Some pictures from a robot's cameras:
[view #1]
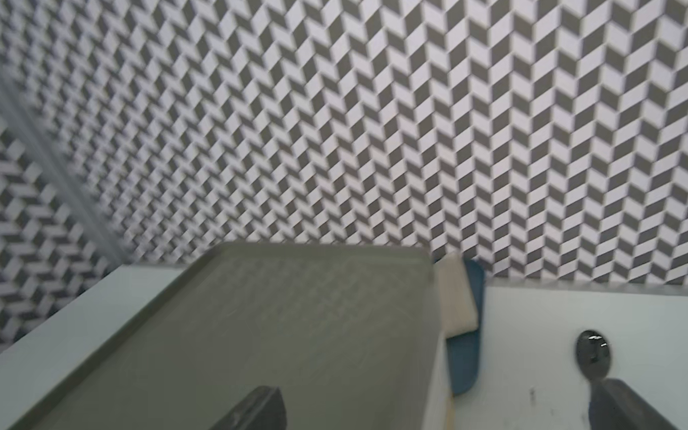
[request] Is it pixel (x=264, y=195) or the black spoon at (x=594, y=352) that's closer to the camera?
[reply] black spoon at (x=594, y=352)
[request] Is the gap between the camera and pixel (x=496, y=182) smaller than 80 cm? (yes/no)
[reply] Yes.
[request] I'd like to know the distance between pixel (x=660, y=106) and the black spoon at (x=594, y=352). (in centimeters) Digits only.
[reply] 27.0
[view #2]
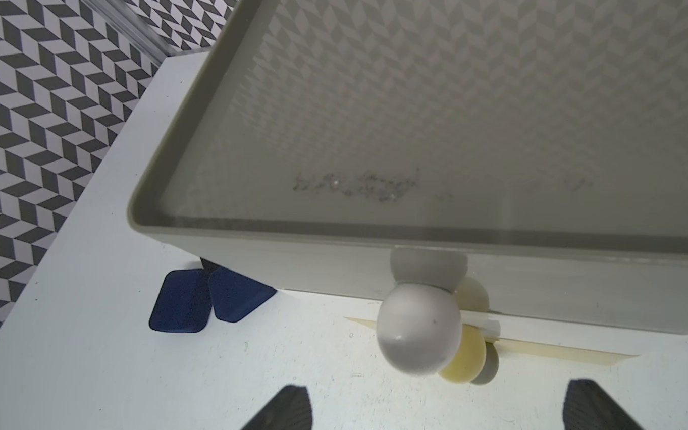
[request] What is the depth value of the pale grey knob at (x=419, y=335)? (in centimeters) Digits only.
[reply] 10.2
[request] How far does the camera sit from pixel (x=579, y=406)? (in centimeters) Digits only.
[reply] 7.2
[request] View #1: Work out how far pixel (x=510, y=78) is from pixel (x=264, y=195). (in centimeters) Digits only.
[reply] 39.9
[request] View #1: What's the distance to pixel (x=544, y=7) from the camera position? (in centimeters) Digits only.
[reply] 30.8
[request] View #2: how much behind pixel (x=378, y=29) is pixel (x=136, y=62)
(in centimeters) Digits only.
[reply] 56.0
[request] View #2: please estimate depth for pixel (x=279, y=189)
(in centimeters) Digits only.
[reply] 11.7
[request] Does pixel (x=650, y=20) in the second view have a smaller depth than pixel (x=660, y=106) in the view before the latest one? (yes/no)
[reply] Yes.
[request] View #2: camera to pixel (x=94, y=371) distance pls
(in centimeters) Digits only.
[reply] 43.0
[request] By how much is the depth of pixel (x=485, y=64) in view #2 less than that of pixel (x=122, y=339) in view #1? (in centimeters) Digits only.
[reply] 16.2
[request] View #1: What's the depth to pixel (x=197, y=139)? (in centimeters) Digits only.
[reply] 56.6
